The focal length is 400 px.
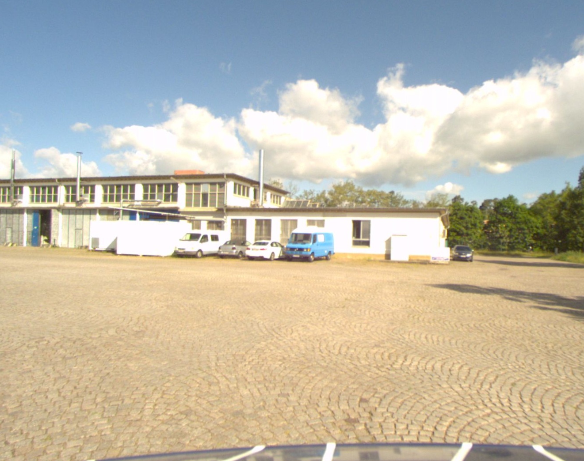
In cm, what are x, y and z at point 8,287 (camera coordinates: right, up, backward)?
(-828, -171, -1279)

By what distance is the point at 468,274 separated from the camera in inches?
879

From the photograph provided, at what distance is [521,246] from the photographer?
6910cm

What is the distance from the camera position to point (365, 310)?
30.9ft

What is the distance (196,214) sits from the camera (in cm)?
3910

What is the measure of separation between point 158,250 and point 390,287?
830 inches

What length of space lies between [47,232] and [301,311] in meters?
48.7

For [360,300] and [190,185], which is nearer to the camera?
[360,300]

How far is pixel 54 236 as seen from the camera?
44756mm

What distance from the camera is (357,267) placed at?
24676 millimetres

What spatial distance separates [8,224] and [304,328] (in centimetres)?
5163

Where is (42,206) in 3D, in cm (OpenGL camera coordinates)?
(-2607, 246, -4579)

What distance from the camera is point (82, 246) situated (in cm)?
4150

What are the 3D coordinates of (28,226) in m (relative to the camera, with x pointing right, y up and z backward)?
(-28.41, 0.35, -47.29)

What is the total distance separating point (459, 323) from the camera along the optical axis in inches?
332

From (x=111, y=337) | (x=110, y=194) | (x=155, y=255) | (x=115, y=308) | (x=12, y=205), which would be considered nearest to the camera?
(x=111, y=337)

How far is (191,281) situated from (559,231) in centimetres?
6150

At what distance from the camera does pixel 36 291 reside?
11.8 m

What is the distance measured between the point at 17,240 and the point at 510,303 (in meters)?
51.4

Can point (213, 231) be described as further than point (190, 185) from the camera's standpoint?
No

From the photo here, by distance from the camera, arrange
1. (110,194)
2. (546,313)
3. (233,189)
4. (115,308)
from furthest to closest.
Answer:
(110,194) → (233,189) → (546,313) → (115,308)

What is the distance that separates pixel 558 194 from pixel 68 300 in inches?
3215

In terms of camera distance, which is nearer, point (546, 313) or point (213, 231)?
point (546, 313)
